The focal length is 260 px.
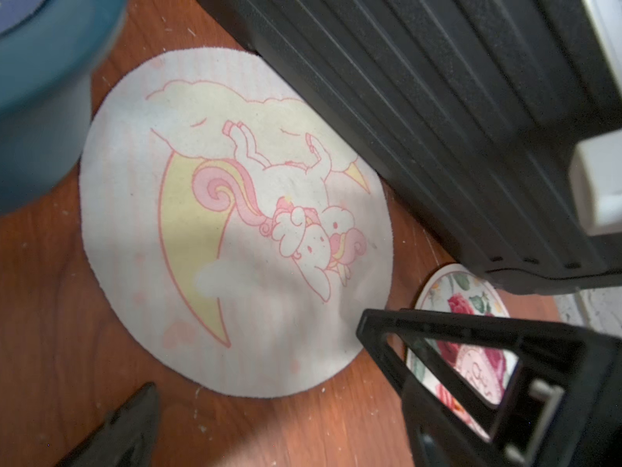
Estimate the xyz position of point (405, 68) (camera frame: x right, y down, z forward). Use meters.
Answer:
(0.043, -0.072, 0.130)

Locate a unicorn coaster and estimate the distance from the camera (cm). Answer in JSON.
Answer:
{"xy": [238, 226], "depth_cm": 12.7}

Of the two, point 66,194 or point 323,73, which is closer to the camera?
point 66,194

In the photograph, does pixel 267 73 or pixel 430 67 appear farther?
pixel 267 73

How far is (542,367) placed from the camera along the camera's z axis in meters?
0.092

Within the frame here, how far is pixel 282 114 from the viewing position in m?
0.161

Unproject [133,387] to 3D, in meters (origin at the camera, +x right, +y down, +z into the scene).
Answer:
(-0.065, 0.053, 0.088)

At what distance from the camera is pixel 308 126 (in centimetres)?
17.2

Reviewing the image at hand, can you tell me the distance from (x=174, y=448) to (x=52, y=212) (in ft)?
0.304

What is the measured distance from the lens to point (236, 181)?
0.434 ft

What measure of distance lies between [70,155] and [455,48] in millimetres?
155

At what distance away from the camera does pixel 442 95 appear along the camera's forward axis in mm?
135

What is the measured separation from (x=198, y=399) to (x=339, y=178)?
14.0 centimetres

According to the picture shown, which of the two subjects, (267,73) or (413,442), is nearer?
(413,442)

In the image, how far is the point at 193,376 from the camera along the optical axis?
100 millimetres

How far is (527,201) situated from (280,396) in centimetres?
16.9

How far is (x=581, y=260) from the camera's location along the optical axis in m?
0.185

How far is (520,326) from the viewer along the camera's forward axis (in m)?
0.102
